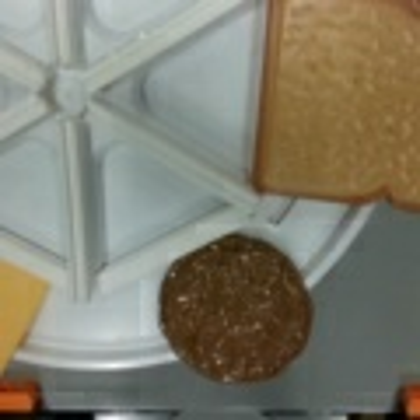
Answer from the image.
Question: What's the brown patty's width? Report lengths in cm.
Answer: Roughly 6.9 cm.

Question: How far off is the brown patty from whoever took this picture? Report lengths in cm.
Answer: Roughly 25.1 cm.

